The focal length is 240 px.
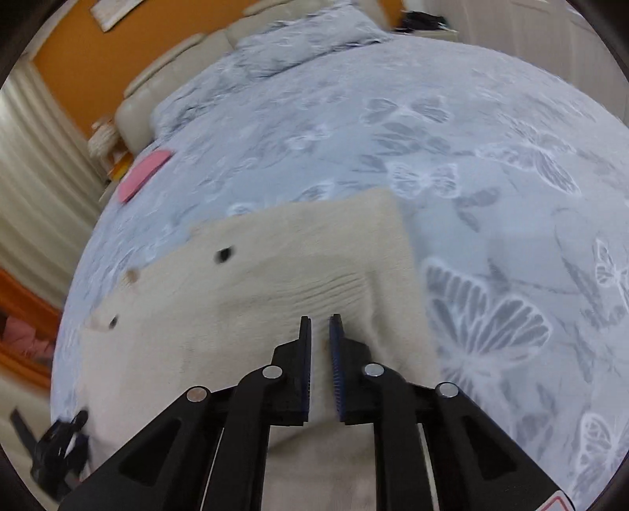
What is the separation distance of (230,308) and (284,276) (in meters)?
0.05

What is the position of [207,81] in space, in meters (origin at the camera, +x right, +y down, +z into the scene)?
(-0.510, -0.857, 0.815)

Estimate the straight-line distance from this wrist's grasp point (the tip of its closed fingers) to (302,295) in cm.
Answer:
3.1

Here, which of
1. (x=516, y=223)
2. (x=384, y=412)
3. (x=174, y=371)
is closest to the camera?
(x=384, y=412)

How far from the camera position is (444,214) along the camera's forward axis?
0.569 feet

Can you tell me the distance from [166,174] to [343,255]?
1.999 feet

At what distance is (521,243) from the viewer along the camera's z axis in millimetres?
135

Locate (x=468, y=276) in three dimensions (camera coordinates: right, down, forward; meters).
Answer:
(0.102, 0.008, 0.142)

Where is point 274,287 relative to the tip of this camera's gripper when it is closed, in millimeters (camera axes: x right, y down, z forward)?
(-30, -21, 38)

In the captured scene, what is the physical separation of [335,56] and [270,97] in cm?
42.1

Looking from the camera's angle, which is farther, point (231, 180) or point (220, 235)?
point (231, 180)

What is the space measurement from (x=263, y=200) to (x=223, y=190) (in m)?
0.10

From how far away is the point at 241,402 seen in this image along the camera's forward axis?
6.2 cm

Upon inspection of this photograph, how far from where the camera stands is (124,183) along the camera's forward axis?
0.59 metres

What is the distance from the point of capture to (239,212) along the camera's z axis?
27.1 centimetres

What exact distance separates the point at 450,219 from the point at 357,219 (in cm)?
7.6

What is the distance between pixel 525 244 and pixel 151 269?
40.6cm

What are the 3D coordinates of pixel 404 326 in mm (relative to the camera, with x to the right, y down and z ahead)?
(45, 32, 116)

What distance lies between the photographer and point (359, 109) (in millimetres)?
325

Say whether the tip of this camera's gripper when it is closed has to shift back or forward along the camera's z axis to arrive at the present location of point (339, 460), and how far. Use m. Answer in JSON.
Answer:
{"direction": "back", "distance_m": 0.032}

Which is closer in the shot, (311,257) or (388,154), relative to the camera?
(311,257)

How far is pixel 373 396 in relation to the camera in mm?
69

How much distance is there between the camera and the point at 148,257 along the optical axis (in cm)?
31.6

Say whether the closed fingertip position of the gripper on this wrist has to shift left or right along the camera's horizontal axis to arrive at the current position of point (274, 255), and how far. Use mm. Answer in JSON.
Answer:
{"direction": "left", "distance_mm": 33}

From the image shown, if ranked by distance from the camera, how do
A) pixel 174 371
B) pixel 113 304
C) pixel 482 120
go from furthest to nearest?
pixel 113 304 → pixel 482 120 → pixel 174 371

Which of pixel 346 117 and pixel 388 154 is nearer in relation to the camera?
pixel 388 154

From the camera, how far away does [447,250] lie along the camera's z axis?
15.7cm
